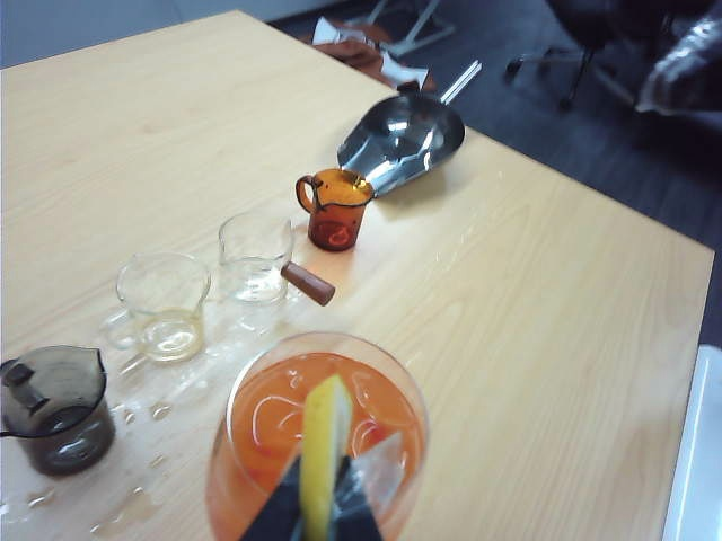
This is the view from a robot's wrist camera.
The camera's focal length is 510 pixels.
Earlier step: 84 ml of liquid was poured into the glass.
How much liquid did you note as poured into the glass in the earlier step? The earlier step recorded 84 ml of liquid poured into the glass.
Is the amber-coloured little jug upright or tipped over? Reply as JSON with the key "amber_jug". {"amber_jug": "upright"}
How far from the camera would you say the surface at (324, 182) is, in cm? 48.1
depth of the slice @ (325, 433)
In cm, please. 9.2
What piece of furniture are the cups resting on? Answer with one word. Table
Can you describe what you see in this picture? A glass of orange-red drink with a yellow lemon piece held over it stands on a table near four small pouring cups and a shiny metal scoop.
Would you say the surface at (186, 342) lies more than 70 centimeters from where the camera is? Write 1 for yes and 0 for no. 0
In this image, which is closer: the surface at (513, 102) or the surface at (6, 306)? surface at (6, 306)
